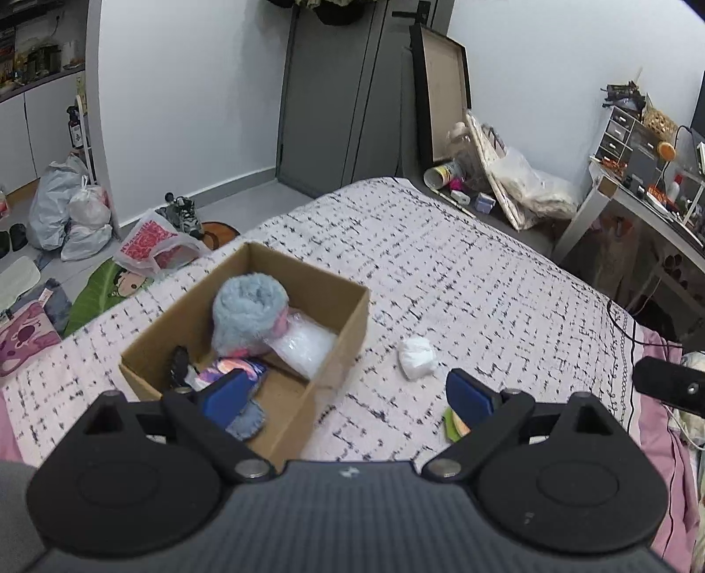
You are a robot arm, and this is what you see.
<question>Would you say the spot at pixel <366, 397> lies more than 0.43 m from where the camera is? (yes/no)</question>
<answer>no</answer>
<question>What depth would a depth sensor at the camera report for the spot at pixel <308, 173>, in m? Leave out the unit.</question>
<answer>1.598</answer>
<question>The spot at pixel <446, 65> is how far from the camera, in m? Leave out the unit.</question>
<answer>0.800</answer>
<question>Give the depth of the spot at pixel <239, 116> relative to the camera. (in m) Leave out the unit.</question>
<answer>1.313</answer>
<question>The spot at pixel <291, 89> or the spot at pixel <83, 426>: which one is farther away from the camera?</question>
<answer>spot at pixel <291, 89></answer>
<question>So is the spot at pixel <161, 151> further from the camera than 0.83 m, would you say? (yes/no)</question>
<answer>yes</answer>
